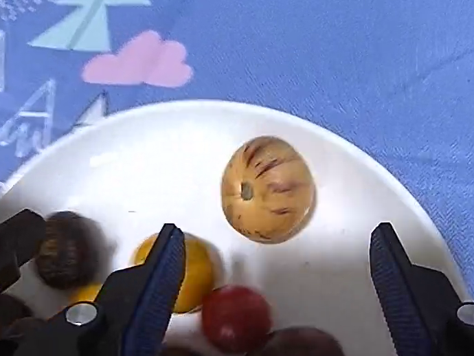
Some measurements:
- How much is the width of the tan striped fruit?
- Looks like 4.4 cm.
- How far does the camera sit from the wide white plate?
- About 21.3 cm.
